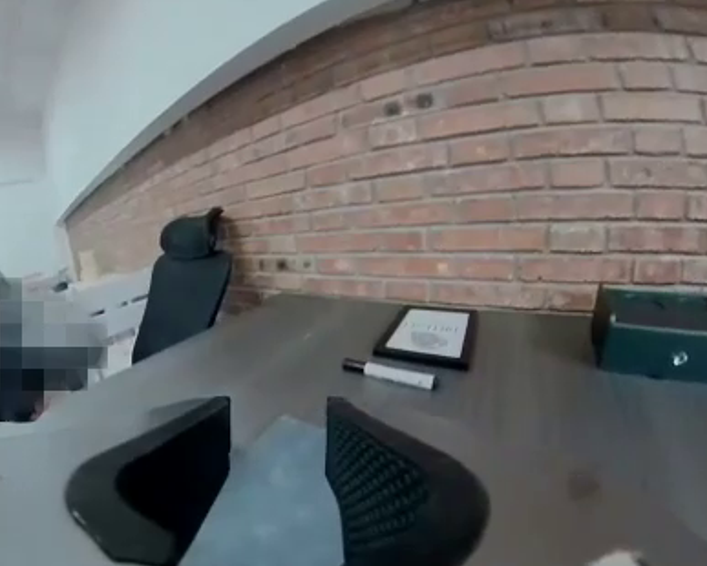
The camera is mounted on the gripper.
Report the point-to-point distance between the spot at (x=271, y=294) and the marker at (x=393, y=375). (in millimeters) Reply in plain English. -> Measured in 3D, the distance from the spot at (x=271, y=294) to the marker at (x=393, y=375) is 589 mm.
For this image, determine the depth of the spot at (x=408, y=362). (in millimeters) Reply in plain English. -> Relative to the camera, the spot at (x=408, y=362) sits at a depth of 438 mm.
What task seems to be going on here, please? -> Gripper reaching over a tabletop
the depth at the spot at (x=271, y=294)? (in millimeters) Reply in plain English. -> From the viewpoint of this photo, the spot at (x=271, y=294) is 878 mm away.
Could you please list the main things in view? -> Marker, black-framed tablet-like item, green box, chair, table, brick wall
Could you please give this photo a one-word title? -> Workspace
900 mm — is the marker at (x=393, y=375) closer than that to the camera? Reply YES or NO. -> YES
